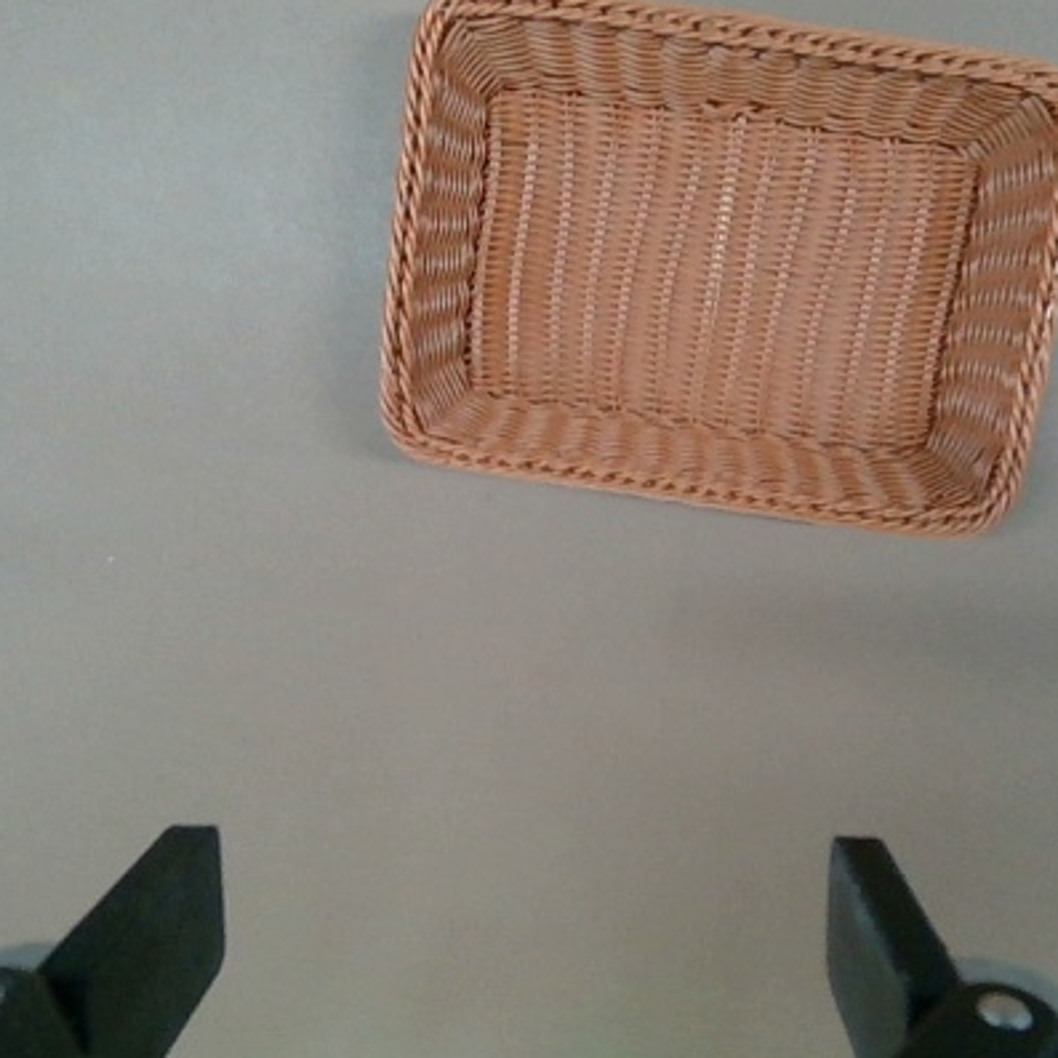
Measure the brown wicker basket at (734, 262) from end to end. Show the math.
Real size ~ 34.3 cm
Edges: (394, 210), (1056, 310)
Size in pixels = sqrt((1056 - 394)**2 + (310 - 210)**2) = 670 px
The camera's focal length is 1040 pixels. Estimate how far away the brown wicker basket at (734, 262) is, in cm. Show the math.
Distance from the camera = focal length * real size / size in pixels = 1040 * 34.3 / 670 = 53.2 cm
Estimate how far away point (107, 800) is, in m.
0.654
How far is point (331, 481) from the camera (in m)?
0.616
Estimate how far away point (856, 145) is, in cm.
57.0
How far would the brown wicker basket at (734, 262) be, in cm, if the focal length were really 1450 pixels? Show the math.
Distance from the camera = focal length * real size / size in pixels = 1450 * 34.3 / 670 = 74.2 cm
